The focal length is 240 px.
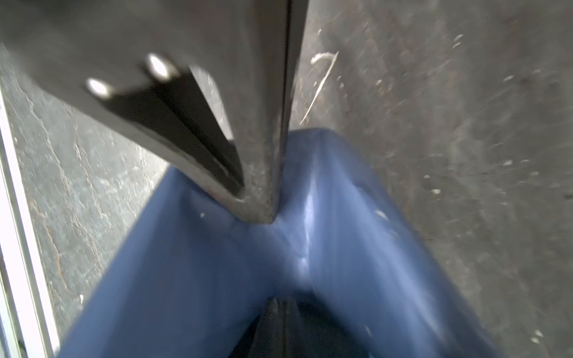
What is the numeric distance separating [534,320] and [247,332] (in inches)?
12.39

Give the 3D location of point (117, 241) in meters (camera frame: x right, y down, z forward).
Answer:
(-0.174, 0.060, 0.241)

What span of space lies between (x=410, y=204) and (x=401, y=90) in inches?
3.98

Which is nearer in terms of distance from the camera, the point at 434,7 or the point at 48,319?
the point at 434,7

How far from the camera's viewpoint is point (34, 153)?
0.23 metres

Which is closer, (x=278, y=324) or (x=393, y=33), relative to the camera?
(x=278, y=324)

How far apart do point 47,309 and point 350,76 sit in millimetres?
384

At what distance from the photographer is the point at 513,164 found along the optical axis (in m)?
0.22

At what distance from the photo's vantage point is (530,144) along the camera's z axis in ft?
0.72

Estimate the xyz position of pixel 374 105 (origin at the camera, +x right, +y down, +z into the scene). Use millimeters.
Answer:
(82, -65, 221)

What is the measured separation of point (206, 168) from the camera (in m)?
0.08

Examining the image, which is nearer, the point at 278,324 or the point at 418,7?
the point at 278,324

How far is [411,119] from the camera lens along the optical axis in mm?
221

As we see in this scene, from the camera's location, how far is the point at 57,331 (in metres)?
0.25

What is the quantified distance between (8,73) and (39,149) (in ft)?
0.24

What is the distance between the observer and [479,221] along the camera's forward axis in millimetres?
230

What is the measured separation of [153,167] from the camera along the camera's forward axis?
233mm
